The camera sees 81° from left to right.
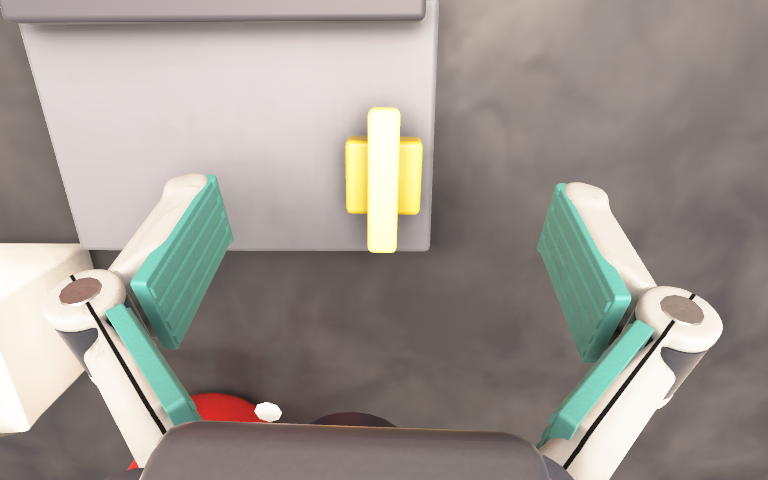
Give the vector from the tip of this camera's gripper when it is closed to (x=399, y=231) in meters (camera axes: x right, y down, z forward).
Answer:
(0.006, 0.006, 0.038)

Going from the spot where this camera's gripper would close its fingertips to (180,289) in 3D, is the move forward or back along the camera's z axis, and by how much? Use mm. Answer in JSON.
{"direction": "back", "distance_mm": 25}

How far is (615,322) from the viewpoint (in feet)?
0.323

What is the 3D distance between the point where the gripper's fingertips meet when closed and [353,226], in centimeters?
3.9

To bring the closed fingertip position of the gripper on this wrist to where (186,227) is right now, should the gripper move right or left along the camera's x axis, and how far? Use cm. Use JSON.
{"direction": "left", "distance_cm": 5.0}

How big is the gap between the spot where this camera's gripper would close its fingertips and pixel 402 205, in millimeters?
21

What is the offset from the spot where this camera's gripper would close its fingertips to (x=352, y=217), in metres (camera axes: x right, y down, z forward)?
(-0.012, 0.000, 0.036)

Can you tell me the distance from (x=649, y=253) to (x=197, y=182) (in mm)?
193

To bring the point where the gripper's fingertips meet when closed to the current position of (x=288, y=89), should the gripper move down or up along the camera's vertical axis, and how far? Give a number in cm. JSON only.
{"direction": "up", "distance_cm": 4.3}

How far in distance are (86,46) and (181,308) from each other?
104 mm

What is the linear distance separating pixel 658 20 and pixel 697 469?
0.243 meters

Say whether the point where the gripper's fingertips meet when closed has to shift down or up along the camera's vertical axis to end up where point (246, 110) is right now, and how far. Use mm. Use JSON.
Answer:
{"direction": "up", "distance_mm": 37}

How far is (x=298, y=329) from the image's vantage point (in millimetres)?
225

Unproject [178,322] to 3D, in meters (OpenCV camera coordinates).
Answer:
(-0.051, 0.020, 0.111)

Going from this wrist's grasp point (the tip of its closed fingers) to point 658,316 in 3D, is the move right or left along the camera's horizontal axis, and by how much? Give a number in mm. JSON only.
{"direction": "right", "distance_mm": 54}

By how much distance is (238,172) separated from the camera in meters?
0.166

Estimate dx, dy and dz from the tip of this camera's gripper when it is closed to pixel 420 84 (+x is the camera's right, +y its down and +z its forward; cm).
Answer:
(1.2, -4.4, 1.7)

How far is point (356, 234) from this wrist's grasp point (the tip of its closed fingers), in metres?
0.041

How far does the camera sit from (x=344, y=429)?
36mm

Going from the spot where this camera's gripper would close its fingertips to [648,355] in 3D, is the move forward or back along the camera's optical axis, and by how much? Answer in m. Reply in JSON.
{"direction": "back", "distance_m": 0.053}
